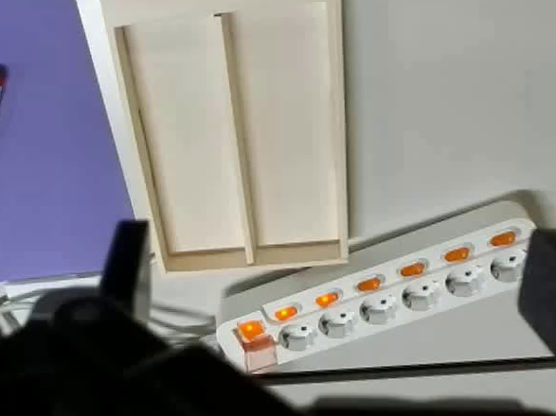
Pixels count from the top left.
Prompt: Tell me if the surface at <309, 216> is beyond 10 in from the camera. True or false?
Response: True.

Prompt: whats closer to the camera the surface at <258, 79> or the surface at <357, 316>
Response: surface at <258, 79>

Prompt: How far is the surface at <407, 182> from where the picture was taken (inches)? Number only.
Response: 25.7

